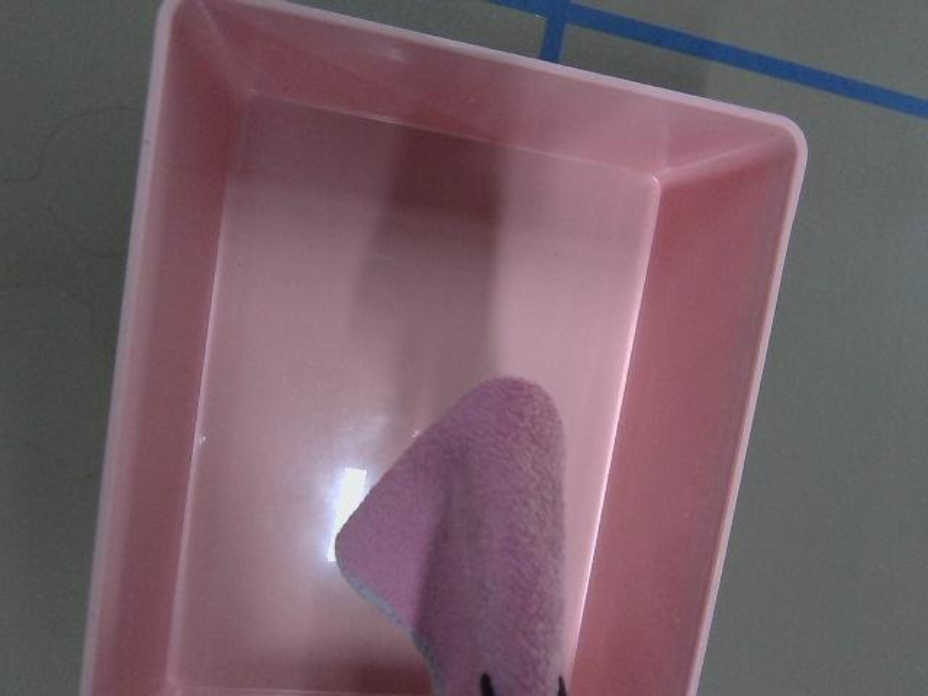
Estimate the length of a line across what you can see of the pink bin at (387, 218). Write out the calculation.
True size ≈ 24.5 cm
Edges: (119, 340), (749, 416)
Size in the image = √((749 − 119)² + (416 − 340)²) = 635 px
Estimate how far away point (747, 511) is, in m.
0.403
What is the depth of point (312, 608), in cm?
35.8
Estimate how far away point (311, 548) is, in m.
0.353
